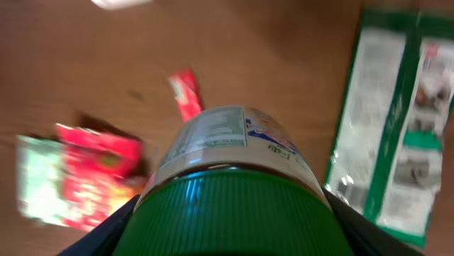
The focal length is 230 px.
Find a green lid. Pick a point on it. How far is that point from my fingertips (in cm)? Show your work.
Where the fingertips would meet: at (224, 211), depth ≈ 9.5 cm
Green lid: at (223, 212), depth ≈ 5.1 cm
Forward = object depth − fingertip depth = 5.1 − 9.5 = -4.4 cm
Right of the fingertips ≈ 0.0 cm
Down from the fingertips ≈ -1.6 cm
Distance = √(forward² + right² + down²) = √((-4.4)² + 0.0² + (-1.6)²) = 4.7 cm
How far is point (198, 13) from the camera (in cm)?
32.5
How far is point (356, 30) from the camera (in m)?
0.30
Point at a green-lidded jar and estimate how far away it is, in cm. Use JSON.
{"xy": [232, 201], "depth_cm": 5.4}
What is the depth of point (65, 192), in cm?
33.6
